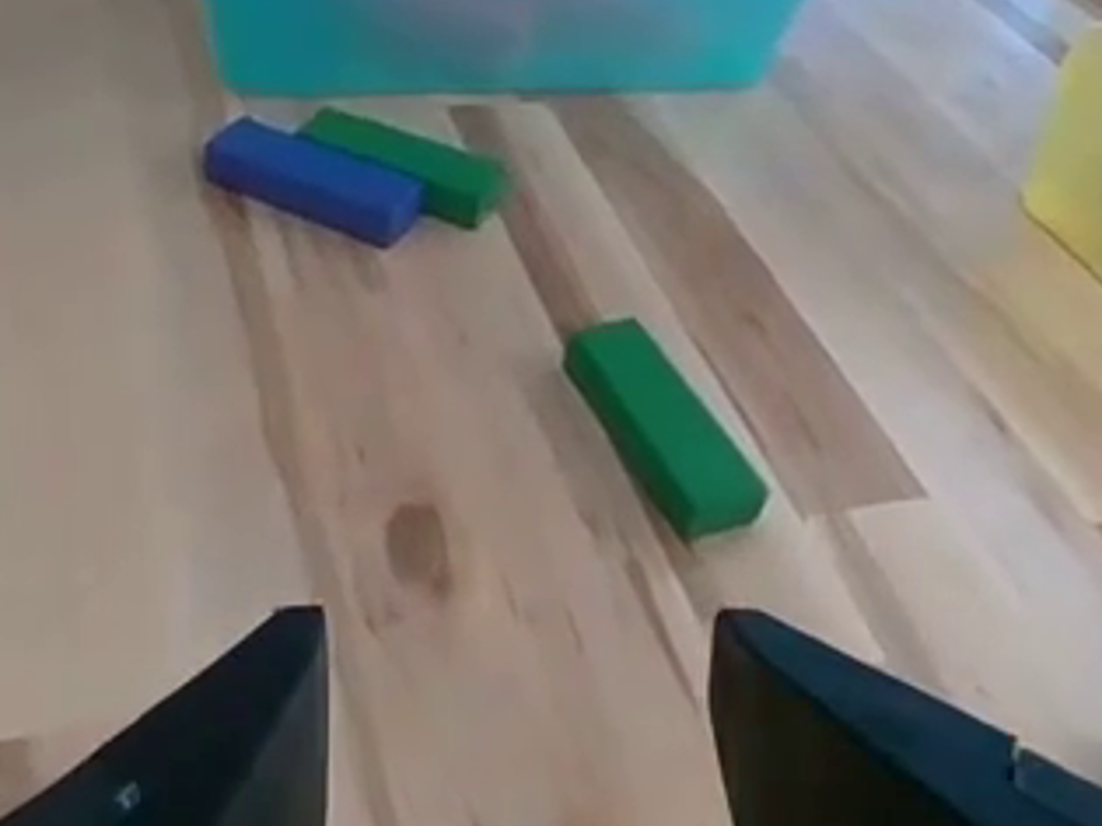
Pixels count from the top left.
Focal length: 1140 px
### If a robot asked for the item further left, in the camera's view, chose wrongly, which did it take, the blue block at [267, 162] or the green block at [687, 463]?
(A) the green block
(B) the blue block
(A) the green block

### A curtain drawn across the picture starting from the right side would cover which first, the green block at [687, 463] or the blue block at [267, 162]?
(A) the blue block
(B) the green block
(B) the green block

